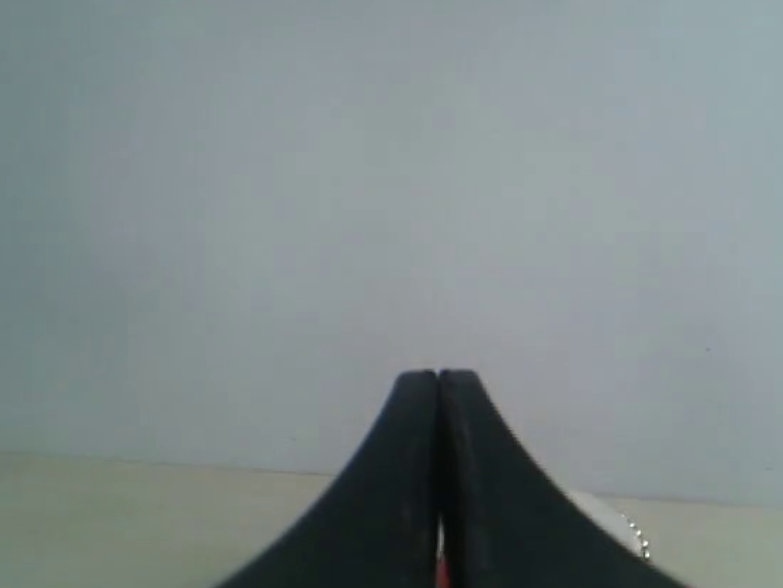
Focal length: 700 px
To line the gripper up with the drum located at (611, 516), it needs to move 118 mm to the right.
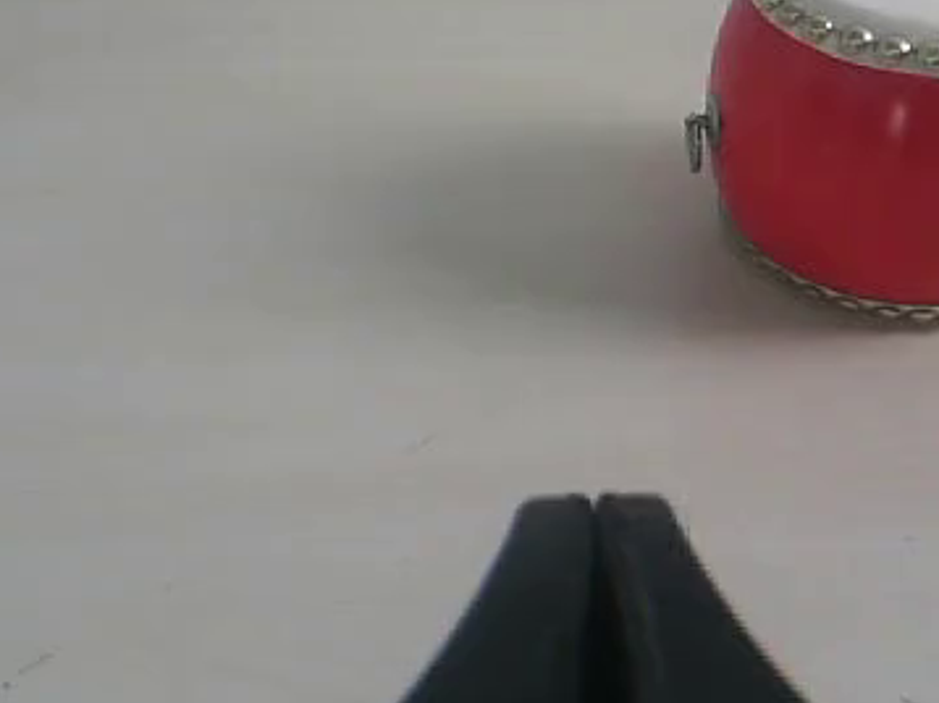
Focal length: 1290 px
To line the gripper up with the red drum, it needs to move 98 mm to the right.
